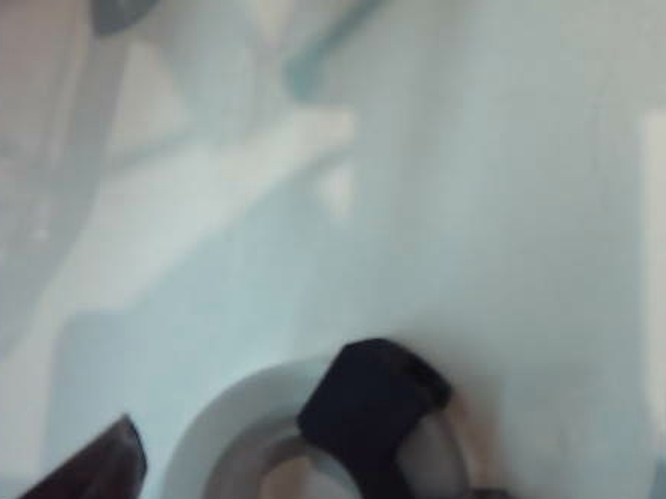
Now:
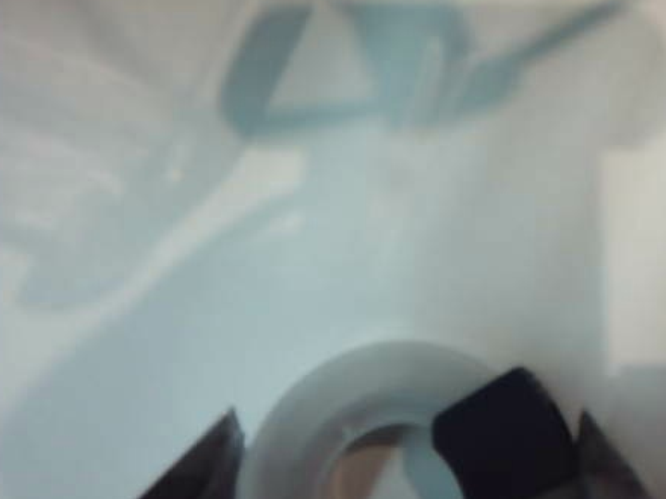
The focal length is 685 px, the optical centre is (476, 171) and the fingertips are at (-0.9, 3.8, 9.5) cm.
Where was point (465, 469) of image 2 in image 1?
[342, 449]
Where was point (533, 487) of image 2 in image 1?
[397, 436]
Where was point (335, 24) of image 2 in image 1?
[149, 60]
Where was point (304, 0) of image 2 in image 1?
[121, 44]
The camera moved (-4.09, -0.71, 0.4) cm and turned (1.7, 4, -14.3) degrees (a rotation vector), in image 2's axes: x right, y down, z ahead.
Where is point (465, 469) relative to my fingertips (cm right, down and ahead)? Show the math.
In image 1: (342, 449)
Lens distortion: small
Without the rotation = (342, 449) rotated by (-1.7, -4, 14.3) degrees = (220, 429)
Disparity in x = 220 - 465 = -245 px
Pixels from centre = 220 - 476 = -256 px
Depth = (focal length * move right - pixels from centre * move ahead) / disparity = (685 * (-4.09) - (-256) * 0.4) / (-245) = (-2801.65 - (-102.4)) / (-245) = -2699.25 / (-245) = 11.0 cm
Right of the camera = (x - centre x) * depth / focal length = (465 - 476) * 11.0 / 685 = -0.2 cm
Down from the camera = (y - centre y) * depth / focal length = (469 - 171) * 11.0 / 685 = 4.8 cm
Offset = (right, down, depth) - fingertips = (-0.2, 4.8, 11.0) - (-0.9, 3.8, 9.5) = (0.7, 1.0, 1.5) cm
Would closing now pinch that exact spot? maybe
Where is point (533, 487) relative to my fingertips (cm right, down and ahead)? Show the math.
In image 1: (397, 436)
Lens distortion: small
Without the rotation = (397, 436) rotated by (-1.7, -4, 14.3) degrees = (280, 429)
Disparity in x = 280 - 533 = -253 px
Pixels from centre = 280 - 476 = -196 px
Depth = (focal length * move right - pixels from centre * move ahead) / disparity = (685 * (-4.09) - (-196) * 0.4) / (-253) = (-2801.65 - (-78.4)) / (-253) = -2723.25 / (-253) = 10.8 cm
Right of the camera = (x - centre x) * depth / focal length = (533 - 476) * 10.8 / 685 = 0.9 cm
Down from the camera = (y - centre y) * depth / focal length = (487 - 171) * 10.8 / 685 = 5.0 cm
Offset = (right, down, depth) - fingertips = (0.9, 5.0, 10.8) - (-0.9, 3.8, 9.5) = (1.8, 1.2, 1.3) cm
Would closing now pinch that exact spot? maybe
